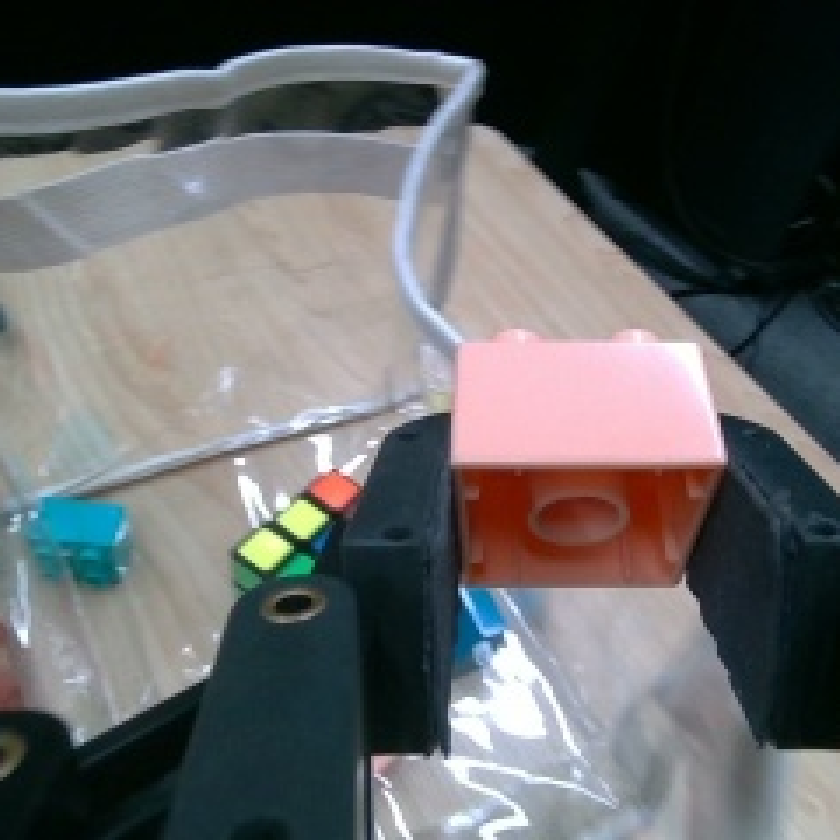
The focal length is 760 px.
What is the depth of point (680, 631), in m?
0.369
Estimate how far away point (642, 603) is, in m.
0.375
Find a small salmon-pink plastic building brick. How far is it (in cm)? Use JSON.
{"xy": [589, 446], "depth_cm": 8.6}
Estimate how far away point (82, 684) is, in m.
0.290
